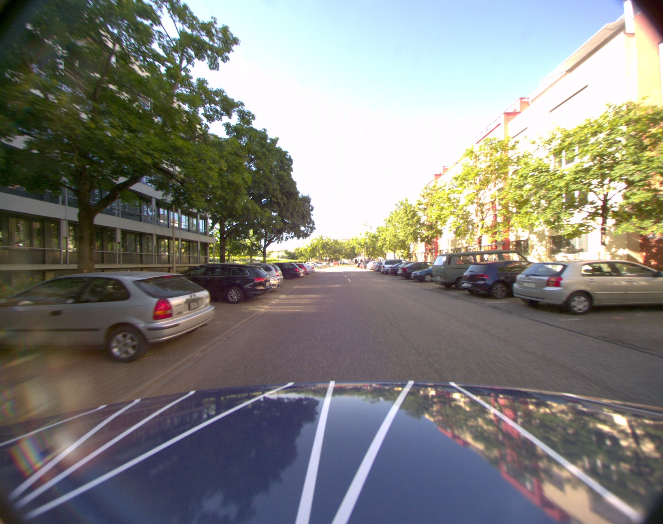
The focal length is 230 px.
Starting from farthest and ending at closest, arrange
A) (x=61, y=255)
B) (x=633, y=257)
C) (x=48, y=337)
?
(x=61, y=255)
(x=633, y=257)
(x=48, y=337)

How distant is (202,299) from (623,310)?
10.4 meters

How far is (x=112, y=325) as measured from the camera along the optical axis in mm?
3473

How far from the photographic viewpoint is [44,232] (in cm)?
1493

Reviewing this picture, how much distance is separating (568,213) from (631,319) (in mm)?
7272

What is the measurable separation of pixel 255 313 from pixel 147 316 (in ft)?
14.1

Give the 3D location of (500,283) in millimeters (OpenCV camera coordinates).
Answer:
(6244, 715, 8667)

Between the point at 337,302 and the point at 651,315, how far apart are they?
910cm

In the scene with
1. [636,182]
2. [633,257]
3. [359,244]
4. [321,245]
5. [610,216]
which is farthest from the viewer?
[321,245]

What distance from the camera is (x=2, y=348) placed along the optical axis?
349cm

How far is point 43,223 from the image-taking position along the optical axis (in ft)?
48.9

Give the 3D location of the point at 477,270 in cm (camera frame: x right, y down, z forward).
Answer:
(591, 26, 953)

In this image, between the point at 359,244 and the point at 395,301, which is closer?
the point at 395,301

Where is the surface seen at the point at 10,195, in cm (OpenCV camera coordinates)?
(-1859, -397, 1343)

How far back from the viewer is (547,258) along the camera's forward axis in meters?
19.2

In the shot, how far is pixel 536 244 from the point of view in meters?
20.2

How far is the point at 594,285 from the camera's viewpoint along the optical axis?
6072mm

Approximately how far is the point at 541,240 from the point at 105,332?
26787 millimetres

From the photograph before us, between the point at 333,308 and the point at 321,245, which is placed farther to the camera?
the point at 321,245

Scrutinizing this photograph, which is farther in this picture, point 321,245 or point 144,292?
point 321,245

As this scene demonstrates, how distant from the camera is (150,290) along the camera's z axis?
4001mm

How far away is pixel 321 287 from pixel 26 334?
1244cm

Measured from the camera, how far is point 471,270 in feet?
32.3
